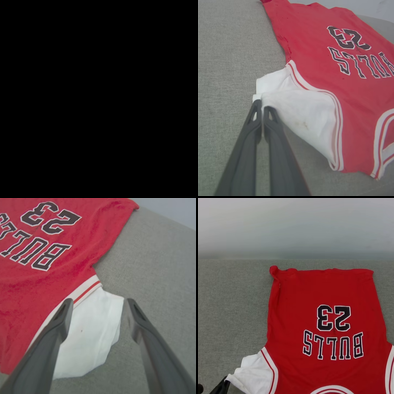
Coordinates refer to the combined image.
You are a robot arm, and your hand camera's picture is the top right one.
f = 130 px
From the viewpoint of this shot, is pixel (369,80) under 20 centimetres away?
no
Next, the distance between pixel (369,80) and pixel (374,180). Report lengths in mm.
That's roughly 164 millimetres.
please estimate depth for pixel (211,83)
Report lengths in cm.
The depth is 15.7 centimetres.
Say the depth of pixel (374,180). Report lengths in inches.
7.4 inches.
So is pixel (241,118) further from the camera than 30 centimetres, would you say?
no
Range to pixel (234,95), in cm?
It's roughly 16.1 centimetres from the lens.
